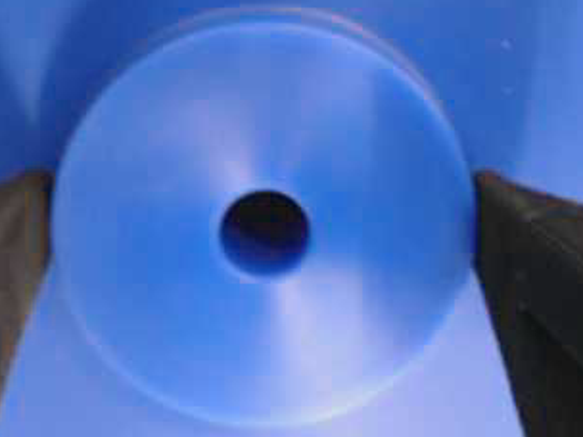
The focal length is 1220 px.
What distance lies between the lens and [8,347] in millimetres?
155

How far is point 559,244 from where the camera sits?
0.430ft

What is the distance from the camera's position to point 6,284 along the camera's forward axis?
0.156 metres

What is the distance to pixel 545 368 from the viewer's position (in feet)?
0.466

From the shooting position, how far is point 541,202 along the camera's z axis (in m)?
0.148
